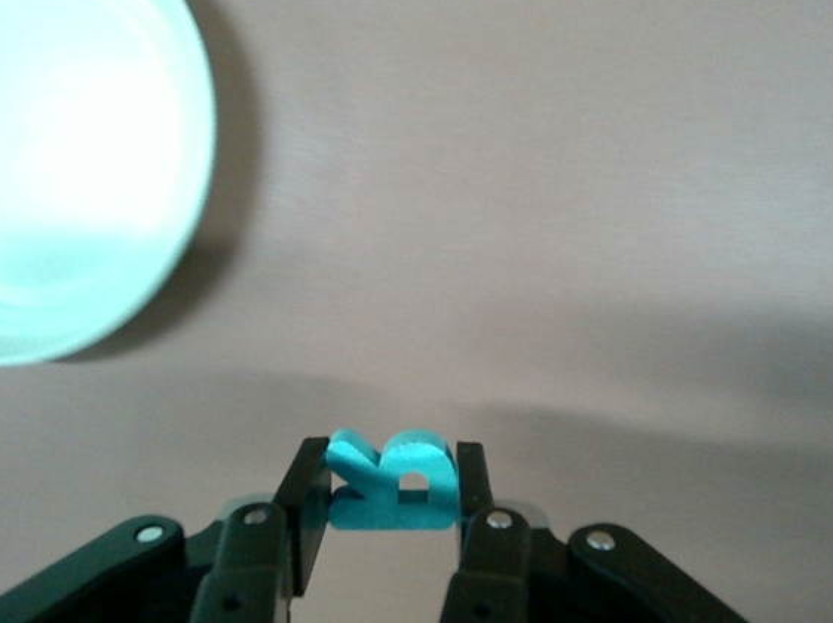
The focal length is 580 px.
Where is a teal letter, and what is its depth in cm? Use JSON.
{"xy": [391, 476], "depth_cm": 14.5}
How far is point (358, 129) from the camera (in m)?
0.246
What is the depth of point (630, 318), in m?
0.240
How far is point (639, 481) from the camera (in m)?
0.244
